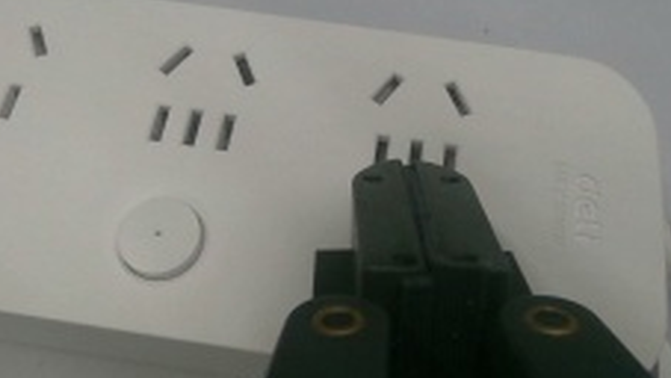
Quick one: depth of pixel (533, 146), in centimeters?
11.9 centimeters
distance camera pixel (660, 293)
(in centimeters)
10.8 centimeters
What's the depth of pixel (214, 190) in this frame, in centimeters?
11.4 centimeters
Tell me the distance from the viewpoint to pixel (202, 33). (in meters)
0.128 meters
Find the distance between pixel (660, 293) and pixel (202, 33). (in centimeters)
9.7 centimeters
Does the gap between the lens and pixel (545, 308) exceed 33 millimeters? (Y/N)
Y
